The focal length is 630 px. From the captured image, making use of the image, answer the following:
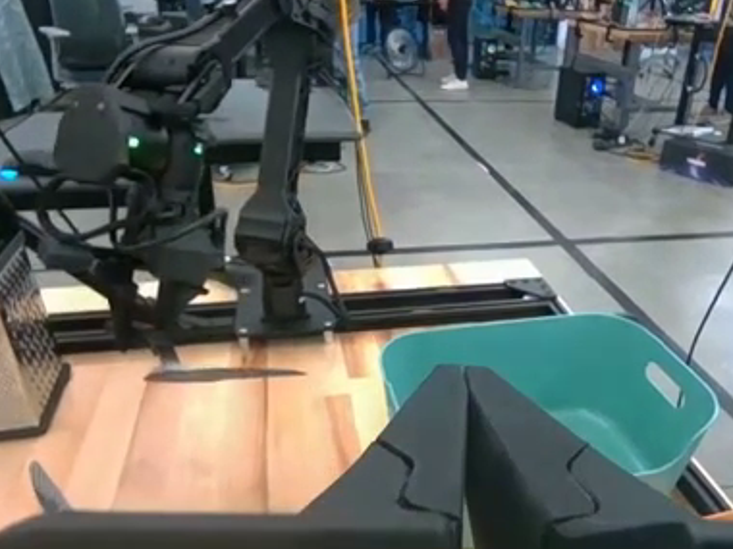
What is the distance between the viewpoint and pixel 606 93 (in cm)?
506.6

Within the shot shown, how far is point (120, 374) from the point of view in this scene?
752mm

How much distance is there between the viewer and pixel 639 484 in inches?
2.51

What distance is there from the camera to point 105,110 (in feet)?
1.587

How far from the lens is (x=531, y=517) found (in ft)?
0.214

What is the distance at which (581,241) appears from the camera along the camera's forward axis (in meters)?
3.181

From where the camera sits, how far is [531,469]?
6.8 centimetres

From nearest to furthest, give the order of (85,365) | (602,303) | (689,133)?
1. (85,365)
2. (602,303)
3. (689,133)

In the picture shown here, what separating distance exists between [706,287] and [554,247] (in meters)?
0.736

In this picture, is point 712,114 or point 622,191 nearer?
point 622,191

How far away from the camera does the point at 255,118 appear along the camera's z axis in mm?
1269

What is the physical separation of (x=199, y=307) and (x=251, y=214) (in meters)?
0.173

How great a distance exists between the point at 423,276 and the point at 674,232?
9.208ft

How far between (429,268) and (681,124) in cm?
451.6

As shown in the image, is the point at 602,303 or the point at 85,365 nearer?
the point at 85,365

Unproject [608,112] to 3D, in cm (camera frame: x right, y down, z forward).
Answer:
(198.4, -132.5, 498.1)

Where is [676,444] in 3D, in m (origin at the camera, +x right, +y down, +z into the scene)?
(0.279, 0.153, 0.539)

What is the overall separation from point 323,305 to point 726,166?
3985 millimetres

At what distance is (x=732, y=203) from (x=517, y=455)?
425.7cm

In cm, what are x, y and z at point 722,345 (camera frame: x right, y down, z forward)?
(137.5, 27.5, 230.1)

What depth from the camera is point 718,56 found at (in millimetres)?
4261

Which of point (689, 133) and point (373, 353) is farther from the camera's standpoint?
point (689, 133)

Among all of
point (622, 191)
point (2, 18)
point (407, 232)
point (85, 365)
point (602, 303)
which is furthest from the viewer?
point (2, 18)
